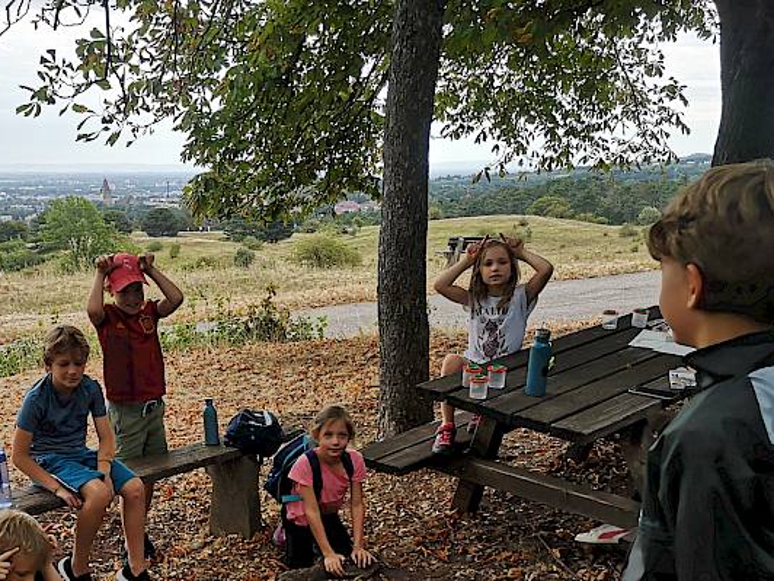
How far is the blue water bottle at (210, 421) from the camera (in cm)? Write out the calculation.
Opposite edges: (208, 397), (212, 446)
Real size: about 27.2 cm
Size in pixels = sqrt((212 - 208)^2 + (446 - 397)^2) = 49 px
Focal length: about 870 px
Distance from the camera = focal length * real size / size in pixels = 870 * 27.2 / 49 = 482.9 cm
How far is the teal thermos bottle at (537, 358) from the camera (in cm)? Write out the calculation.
Opposite edges: (543, 327), (534, 396)
Real size: about 33.5 cm
Size in pixels = sqrt((543 - 534)^2 + (396 - 327)^2) = 70 px
Distance from the camera = focal length * real size / size in pixels = 870 * 33.5 / 70 = 416.4 cm
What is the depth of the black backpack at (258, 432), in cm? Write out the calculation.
Opposite edges: (224, 434), (286, 434)
Real size: about 34.9 cm
Size in pixels = 286 - 224 = 62 px
Distance from the camera = focal length * real size / size in pixels = 870 * 34.9 / 62 = 489.7 cm
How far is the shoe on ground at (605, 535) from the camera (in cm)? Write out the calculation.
Opposite edges: (576, 535), (630, 534)
Real size: about 26.2 cm
Size in pixels = sqrt((630 - 576)^2 + (535 - 534)^2) = 54 px
Distance from the camera = focal length * real size / size in pixels = 870 * 26.2 / 54 = 422.1 cm
